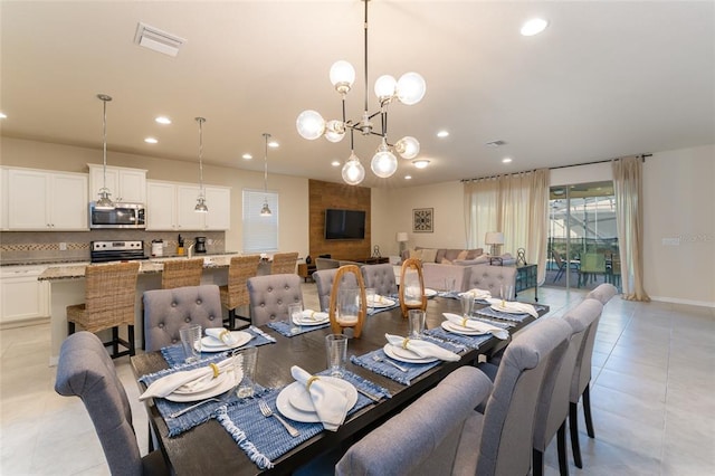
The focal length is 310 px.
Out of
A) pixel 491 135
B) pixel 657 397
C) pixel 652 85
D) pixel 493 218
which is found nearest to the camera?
pixel 657 397

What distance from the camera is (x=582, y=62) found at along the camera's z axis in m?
2.62

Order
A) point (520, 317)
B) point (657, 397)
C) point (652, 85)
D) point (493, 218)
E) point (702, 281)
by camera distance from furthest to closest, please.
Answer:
1. point (493, 218)
2. point (702, 281)
3. point (652, 85)
4. point (657, 397)
5. point (520, 317)

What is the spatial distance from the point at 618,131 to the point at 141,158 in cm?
766

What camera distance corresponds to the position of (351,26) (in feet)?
7.09

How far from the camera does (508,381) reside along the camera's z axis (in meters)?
0.94

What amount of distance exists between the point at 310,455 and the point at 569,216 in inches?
309

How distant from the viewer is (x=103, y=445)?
0.87 m

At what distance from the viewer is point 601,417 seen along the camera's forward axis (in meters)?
2.29

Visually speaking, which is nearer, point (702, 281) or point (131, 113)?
point (131, 113)

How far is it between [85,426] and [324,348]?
197cm

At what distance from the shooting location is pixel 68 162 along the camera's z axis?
195 inches

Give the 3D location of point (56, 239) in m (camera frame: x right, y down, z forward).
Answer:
(-4.71, 0.03, 4.91)

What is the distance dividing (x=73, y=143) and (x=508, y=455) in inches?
258

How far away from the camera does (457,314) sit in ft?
7.00

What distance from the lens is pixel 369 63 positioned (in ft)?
8.71

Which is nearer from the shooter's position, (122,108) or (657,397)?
(657,397)

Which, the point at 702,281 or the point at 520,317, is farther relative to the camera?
the point at 702,281

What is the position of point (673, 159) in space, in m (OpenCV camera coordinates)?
(5.63, -1.40, 5.59)

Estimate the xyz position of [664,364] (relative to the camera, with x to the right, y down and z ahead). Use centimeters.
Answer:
(302, 125, 309)

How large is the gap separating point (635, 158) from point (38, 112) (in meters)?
9.18

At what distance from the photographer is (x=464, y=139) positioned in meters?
4.79

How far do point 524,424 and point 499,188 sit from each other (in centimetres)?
736
